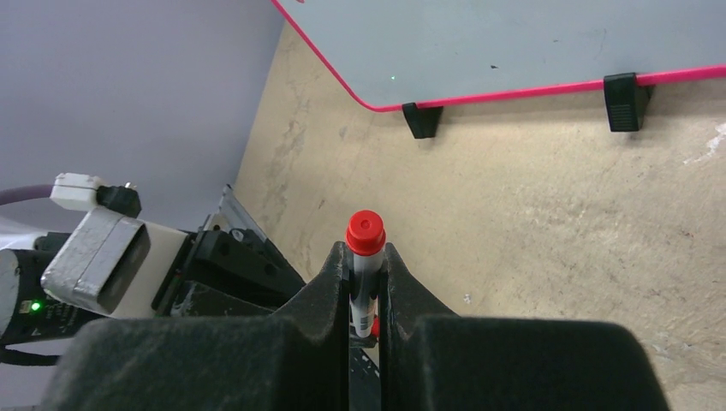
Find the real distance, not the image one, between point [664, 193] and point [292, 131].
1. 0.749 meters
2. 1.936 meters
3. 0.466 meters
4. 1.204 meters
3.
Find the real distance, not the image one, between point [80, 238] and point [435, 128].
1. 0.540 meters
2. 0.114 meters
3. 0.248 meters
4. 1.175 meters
3.
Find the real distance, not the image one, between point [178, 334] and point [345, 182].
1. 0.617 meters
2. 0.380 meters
2.
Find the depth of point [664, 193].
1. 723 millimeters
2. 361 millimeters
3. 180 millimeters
3.
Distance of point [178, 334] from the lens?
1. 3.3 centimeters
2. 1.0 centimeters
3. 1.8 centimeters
1.
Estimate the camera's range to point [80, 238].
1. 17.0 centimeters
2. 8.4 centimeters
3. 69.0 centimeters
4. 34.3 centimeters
1.
